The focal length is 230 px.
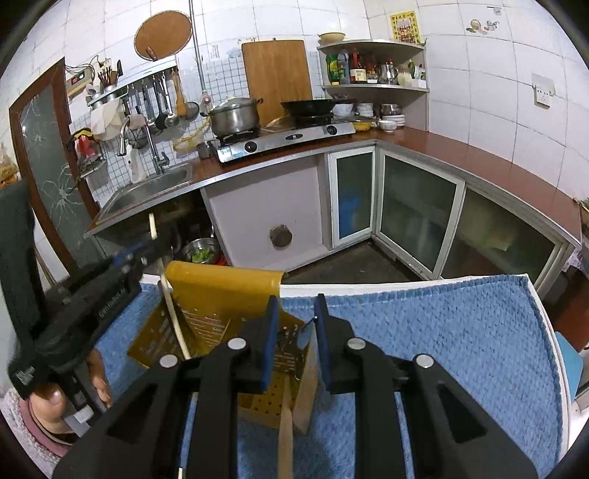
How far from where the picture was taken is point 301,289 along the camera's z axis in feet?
1.189

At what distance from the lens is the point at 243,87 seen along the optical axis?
114.8cm

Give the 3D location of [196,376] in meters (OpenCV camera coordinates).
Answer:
(-0.034, 0.046, 0.063)

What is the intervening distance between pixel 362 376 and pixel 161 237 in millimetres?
187

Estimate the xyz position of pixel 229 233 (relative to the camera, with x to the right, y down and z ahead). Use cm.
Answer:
(-31.5, -4.0, 106.3)

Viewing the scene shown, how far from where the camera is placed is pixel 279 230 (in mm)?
1194

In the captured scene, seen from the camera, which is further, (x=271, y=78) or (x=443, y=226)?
(x=271, y=78)

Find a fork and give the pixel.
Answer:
(303, 333)

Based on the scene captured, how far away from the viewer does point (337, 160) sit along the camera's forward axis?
105.2 cm

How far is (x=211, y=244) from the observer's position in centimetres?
119.6

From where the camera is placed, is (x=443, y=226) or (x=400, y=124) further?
(x=400, y=124)

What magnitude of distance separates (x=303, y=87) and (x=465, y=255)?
1390mm

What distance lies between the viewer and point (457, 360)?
0.207 m

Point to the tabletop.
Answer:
[405,282]

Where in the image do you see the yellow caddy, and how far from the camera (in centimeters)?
(220, 283), 15.9 centimeters

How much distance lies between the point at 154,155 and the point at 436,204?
1.478m

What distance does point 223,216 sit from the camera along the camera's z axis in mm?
1000

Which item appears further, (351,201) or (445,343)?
(351,201)

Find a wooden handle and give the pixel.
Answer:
(285, 431)

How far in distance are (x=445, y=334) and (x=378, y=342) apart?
0.100 m

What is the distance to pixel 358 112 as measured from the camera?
1396 mm
